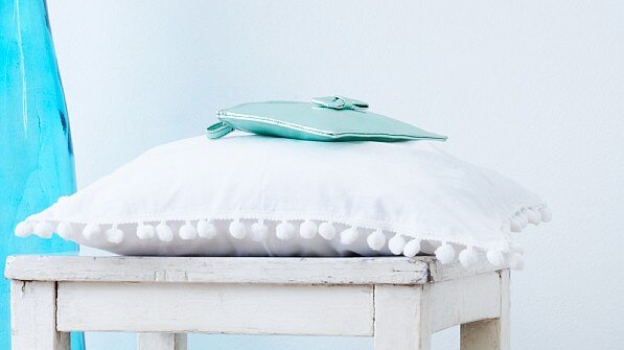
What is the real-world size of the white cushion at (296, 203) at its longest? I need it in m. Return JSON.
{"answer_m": 0.40}

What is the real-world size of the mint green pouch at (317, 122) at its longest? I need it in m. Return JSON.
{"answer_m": 0.18}

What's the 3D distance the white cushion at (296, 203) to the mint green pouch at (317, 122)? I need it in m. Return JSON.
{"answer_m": 0.09}

